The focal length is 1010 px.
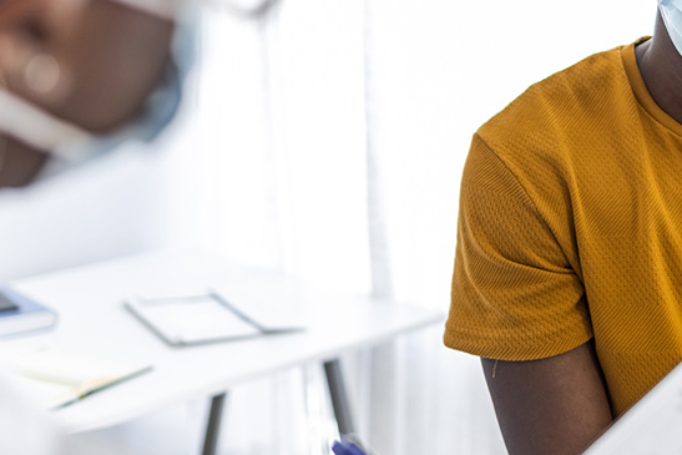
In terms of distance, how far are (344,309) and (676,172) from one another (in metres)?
0.80

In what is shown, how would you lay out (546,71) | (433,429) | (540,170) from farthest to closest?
(433,429) > (546,71) > (540,170)

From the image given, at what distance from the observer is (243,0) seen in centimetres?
53

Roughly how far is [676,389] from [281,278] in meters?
1.29

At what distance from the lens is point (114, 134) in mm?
495

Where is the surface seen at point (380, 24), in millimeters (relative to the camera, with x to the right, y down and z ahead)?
(77, -387, 1910)

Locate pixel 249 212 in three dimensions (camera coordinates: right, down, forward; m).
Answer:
(-0.21, -0.04, 2.34)

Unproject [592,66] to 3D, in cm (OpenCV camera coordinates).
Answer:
(32, -20, 125)

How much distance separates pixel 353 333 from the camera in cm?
172

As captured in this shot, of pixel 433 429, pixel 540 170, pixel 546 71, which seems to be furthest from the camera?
pixel 433 429

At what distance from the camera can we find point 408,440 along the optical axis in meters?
2.11

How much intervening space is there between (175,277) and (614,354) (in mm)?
1079

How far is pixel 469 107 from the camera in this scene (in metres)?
1.84

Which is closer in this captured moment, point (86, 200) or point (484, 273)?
point (484, 273)

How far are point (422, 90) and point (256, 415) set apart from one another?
0.87 m

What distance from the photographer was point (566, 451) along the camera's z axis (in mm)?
1140

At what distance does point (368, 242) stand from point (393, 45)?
1.31ft

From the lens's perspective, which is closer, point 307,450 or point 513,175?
point 513,175

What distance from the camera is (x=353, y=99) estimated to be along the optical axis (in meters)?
2.01

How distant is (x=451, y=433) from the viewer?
2.02 m

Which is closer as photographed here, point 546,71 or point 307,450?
point 546,71

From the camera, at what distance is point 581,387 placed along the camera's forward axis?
1.16 m

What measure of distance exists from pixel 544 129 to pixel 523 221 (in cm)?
11
